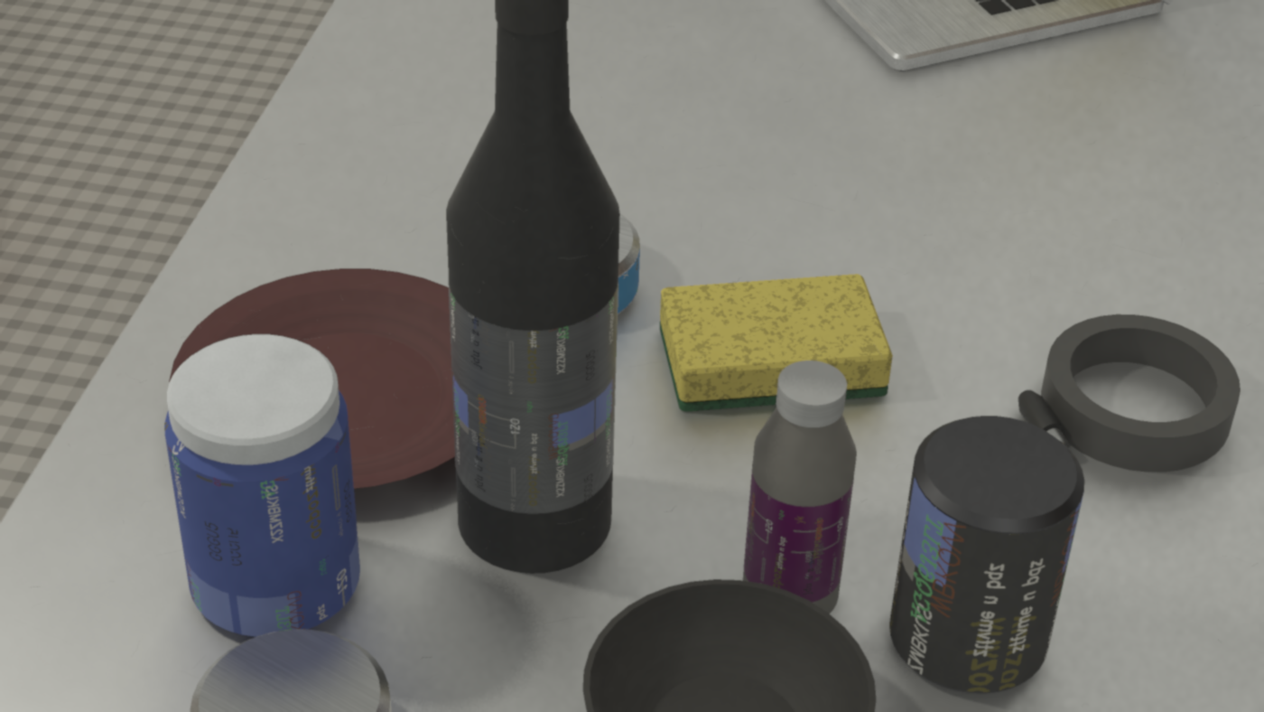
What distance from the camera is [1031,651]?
937mm

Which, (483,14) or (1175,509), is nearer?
(1175,509)

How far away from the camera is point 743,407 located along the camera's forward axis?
109.6cm

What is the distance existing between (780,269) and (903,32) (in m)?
0.261

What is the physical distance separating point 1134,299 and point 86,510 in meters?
0.582

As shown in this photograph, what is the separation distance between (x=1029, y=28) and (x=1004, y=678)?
1.893 ft

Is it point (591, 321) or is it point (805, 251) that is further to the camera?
point (805, 251)

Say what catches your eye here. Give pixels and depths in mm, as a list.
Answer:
- sponge (767, 334): 1099 mm
- jar (263, 484): 897 mm

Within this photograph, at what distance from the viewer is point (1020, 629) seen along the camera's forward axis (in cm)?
92.1

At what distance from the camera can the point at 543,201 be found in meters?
0.874

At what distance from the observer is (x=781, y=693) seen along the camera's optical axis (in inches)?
37.04

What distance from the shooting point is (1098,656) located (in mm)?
969

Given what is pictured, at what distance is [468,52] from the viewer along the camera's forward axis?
1360 mm

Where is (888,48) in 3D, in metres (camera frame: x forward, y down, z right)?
(1.356, -0.200, 0.167)

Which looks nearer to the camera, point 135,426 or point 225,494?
point 225,494

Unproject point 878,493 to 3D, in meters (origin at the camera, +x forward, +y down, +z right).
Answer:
(1.049, 0.069, 0.124)

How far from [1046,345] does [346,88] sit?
476 mm

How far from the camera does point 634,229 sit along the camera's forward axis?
1161 mm
